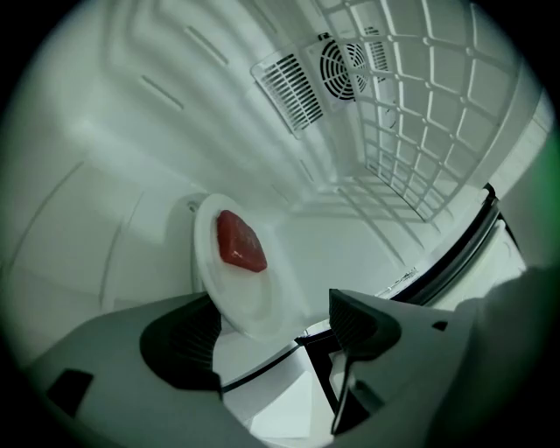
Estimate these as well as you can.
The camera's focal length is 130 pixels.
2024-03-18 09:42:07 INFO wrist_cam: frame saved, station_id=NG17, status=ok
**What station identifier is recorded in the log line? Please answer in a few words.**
NG17

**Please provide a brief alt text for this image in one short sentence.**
A gripper is positioned at a white plate bearing a red block inside a white, vented compartment.

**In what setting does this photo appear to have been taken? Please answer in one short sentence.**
The photo appears to have been taken inside a white refrigerator or freezer compartment.

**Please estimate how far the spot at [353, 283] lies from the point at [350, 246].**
0.059 m

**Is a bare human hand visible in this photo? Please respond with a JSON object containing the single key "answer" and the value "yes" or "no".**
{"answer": "no"}

